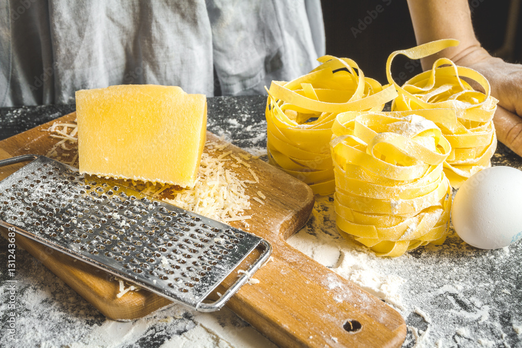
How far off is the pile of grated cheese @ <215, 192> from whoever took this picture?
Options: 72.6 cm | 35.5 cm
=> 35.5 cm
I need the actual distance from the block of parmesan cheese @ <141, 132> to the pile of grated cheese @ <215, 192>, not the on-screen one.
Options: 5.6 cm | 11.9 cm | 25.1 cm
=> 5.6 cm
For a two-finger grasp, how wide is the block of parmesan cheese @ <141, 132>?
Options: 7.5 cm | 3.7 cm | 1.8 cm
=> 7.5 cm
